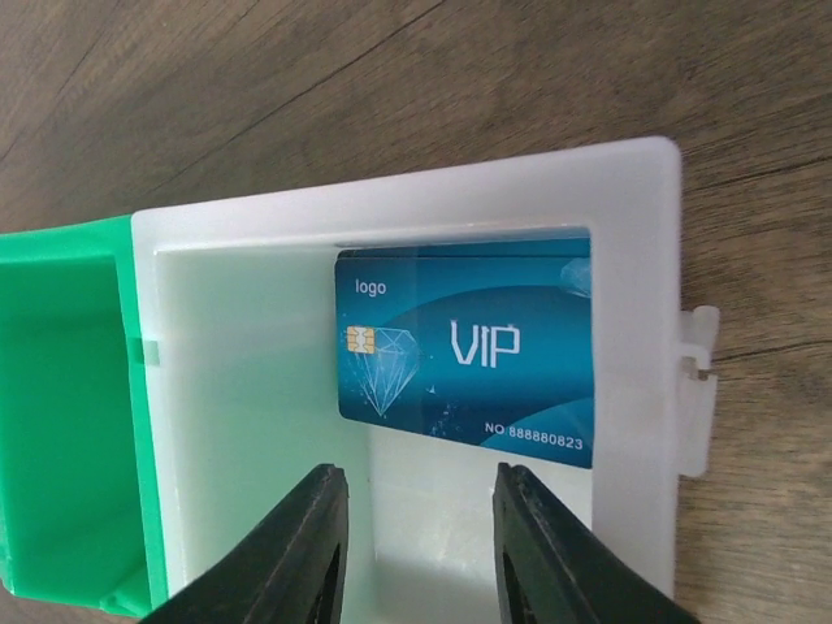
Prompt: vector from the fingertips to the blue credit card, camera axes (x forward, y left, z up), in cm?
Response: 5.0, -1.3, 2.4

